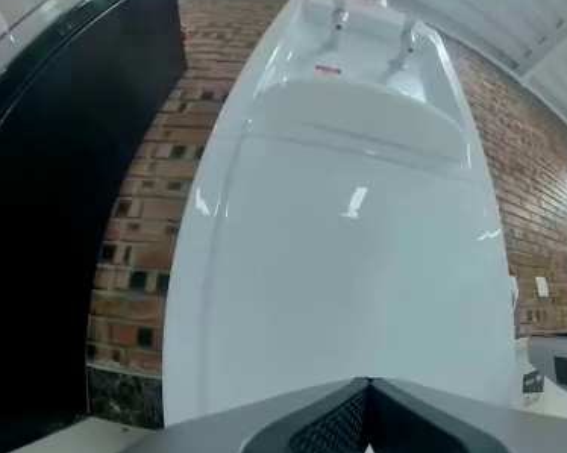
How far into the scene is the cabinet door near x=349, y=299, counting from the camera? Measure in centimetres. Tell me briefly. From the lens, the cabinet door near x=349, y=299 is about 16.2 centimetres away.
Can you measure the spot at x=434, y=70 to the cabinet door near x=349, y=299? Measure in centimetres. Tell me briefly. Between the spot at x=434, y=70 and the cabinet door near x=349, y=299, the distance is 38.8 centimetres.
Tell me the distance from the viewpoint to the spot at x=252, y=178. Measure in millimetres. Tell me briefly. Measured from the camera, the spot at x=252, y=178 is 192 millimetres away.
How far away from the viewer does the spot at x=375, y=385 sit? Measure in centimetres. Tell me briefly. Looking through the camera, the spot at x=375, y=385 is about 7.8 centimetres away.
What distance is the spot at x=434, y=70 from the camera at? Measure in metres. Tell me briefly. Relative to the camera, the spot at x=434, y=70 sits at a depth of 0.292 metres.
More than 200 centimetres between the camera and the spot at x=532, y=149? no
